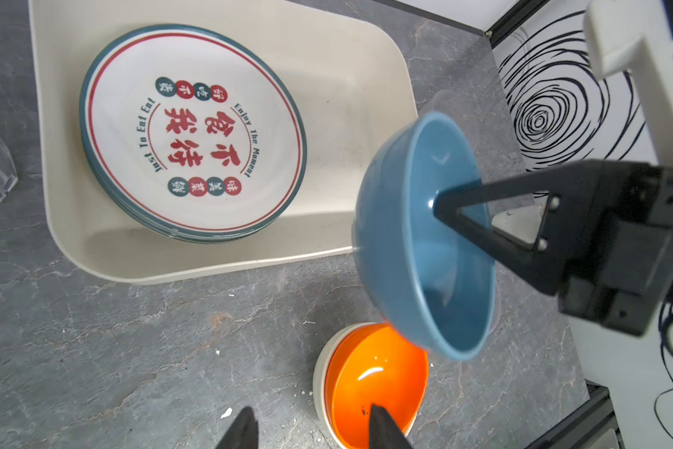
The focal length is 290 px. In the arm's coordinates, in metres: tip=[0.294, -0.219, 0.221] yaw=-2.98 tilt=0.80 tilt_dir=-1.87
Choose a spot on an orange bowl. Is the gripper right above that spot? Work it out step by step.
Orange bowl: pixel (376, 372)
Going straight down, the gripper lands at: (218, 359)
Gap right in the picture ~ 0.151 m
Gap up in the picture ~ -0.013 m
Picture right, in the arm's axes = (cos(yaw), sin(yaw)) = (cos(-2.98), sin(-2.98)) = (-0.987, -0.161)
Picture up, in the arm's axes = (-sin(yaw), cos(yaw)) = (0.161, -0.987)
Move = gap right * picture right + gap up * picture up = 0.151 * (-0.987, -0.161) + (-0.013) * (0.161, -0.987) = (-0.151, -0.011) m
Goal = tip + move = (0.294, -0.219) + (-0.151, -0.011) = (0.143, -0.230) m
Length of the move = sqrt((-0.151)**2 + (-0.011)**2) = 0.151 m
Lined up (within 0.02 m)? 0.151 >= 0.02, so no
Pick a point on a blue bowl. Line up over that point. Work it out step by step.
Blue bowl: pixel (397, 247)
Going straight down, the gripper lands at: (218, 359)
Gap right in the picture ~ 0.037 m
Gap up in the picture ~ 0.058 m
Picture right, in the arm's axes = (cos(yaw), sin(yaw)) = (cos(-2.98), sin(-2.98)) = (-0.987, -0.161)
Picture up, in the arm's axes = (-sin(yaw), cos(yaw)) = (0.161, -0.987)
Move = gap right * picture right + gap up * picture up = 0.037 * (-0.987, -0.161) + 0.058 * (0.161, -0.987) = (-0.027, -0.063) m
Goal = tip + move = (0.294, -0.219) + (-0.027, -0.063) = (0.267, -0.282) m
Length of the move = sqrt((-0.027)**2 + (-0.063)**2) = 0.069 m
Lined up before the move (within 0.02 m)? 0.069 >= 0.02, so no
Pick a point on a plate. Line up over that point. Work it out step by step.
Plate: pixel (194, 137)
Going straight down, the gripper lands at: (218, 359)
Gap right in the picture ~ -0.040 m
Gap up in the picture ~ 0.199 m
Picture right, in the arm's axes = (cos(yaw), sin(yaw)) = (cos(-2.98), sin(-2.98)) = (-0.987, -0.161)
Picture up, in the arm's axes = (-sin(yaw), cos(yaw)) = (0.161, -0.987)
Move = gap right * picture right + gap up * picture up = -0.040 * (-0.987, -0.161) + 0.199 * (0.161, -0.987) = (0.072, -0.190) m
Goal = tip + move = (0.294, -0.219) + (0.072, -0.190) = (0.366, -0.409) m
Length of the move = sqrt(0.072**2 + (-0.190)**2) = 0.203 m
Lined up before the move (within 0.02 m)? 0.203 >= 0.02, so no
